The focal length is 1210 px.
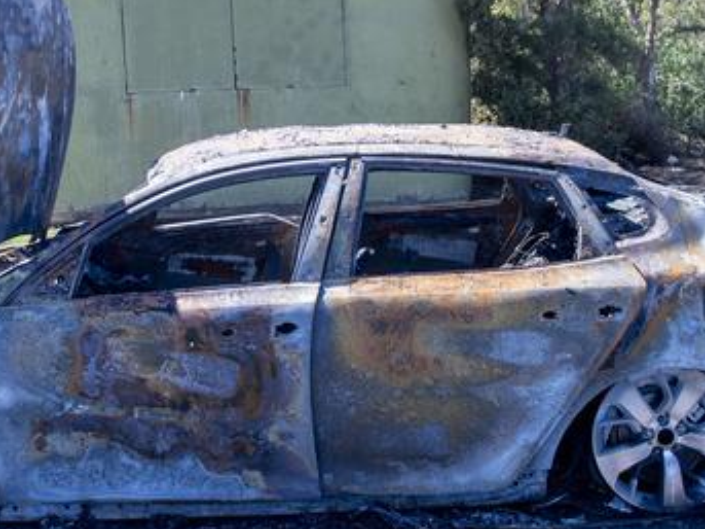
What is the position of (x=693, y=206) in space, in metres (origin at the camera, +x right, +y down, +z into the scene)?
(1.35, -0.23, 4.91)

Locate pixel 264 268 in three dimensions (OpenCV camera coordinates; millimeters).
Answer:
(-378, 18, 5148)

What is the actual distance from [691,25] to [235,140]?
14756 millimetres

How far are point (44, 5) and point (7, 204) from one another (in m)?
0.90

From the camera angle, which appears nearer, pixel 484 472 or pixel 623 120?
pixel 484 472

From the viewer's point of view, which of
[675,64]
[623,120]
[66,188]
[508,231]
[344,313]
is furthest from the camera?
[675,64]

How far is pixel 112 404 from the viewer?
4.53 meters

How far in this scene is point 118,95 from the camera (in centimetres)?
1148

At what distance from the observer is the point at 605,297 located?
4.60 m

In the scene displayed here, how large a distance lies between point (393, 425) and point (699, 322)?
1221 millimetres

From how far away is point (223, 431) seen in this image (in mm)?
4537

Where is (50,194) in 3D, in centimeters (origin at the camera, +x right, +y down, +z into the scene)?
(-135, -31, 532)

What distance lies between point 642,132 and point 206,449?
11.1m

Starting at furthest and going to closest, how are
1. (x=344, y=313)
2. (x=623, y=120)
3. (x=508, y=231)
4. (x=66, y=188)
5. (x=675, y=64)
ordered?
(x=675, y=64)
(x=623, y=120)
(x=66, y=188)
(x=508, y=231)
(x=344, y=313)

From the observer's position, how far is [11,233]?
5.00 metres

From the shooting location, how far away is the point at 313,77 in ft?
38.5

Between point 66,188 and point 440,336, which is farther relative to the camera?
point 66,188

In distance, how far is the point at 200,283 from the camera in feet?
16.9

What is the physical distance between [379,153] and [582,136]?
9070 millimetres

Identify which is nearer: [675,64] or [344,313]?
[344,313]

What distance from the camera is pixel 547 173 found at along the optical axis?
4869 millimetres

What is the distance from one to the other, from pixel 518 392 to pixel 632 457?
530 mm

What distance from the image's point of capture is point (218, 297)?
4571 mm
